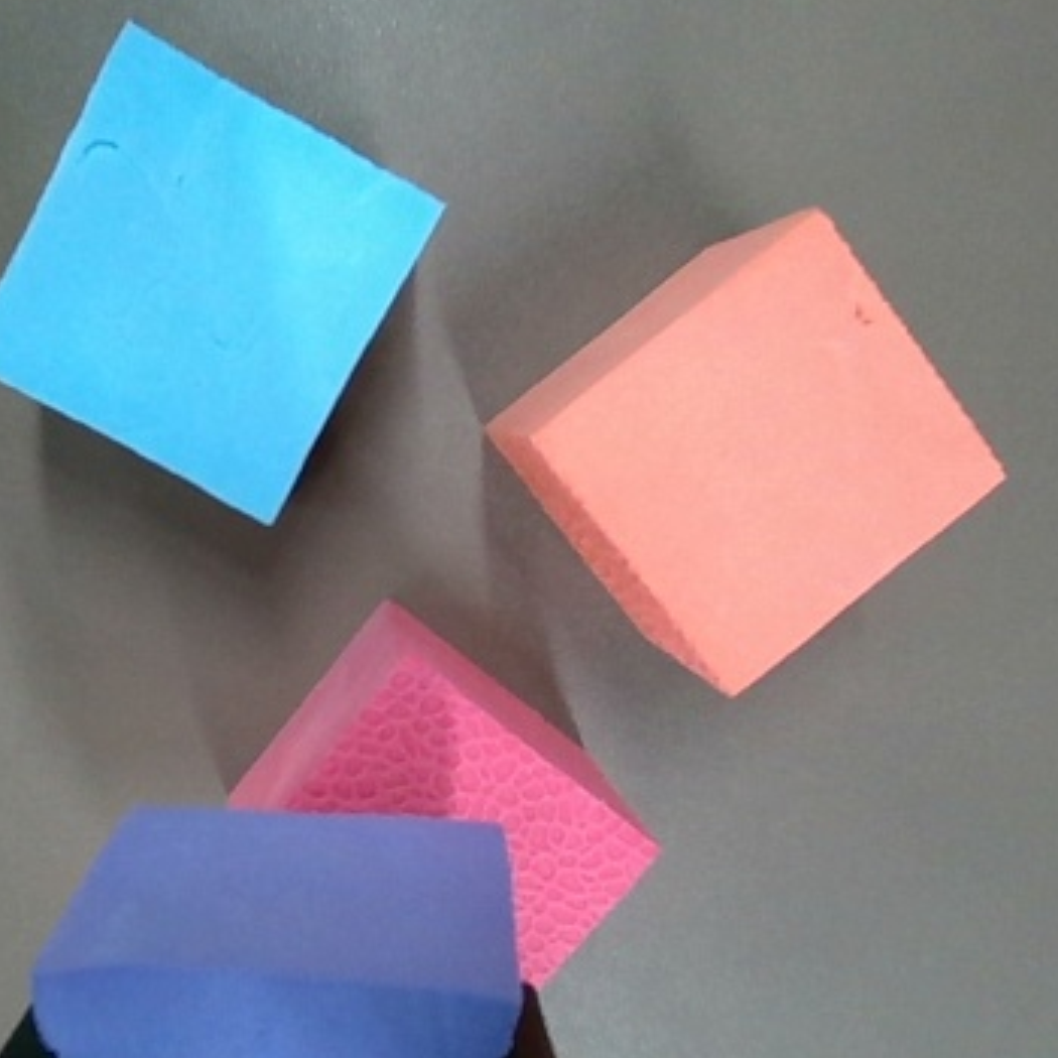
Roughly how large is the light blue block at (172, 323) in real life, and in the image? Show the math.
Real size ≈ 6.0 cm
Endpoints: (111, 437), (285, 115)
Size in pixels = √((285 - 111)² + (437 - 115)²) = 366 px
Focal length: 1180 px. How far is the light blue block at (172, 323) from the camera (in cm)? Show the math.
Depth = focal length × real size / size in pixels = 1180 × 6.0 / 366 = 19.3 cm
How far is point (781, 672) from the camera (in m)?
0.271
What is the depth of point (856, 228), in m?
0.253
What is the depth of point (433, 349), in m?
0.255
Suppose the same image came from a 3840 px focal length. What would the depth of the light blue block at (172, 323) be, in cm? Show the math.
Depth = focal length × real size / size in pixels = 3840 × 6.0 / 366 = 63.0 cm
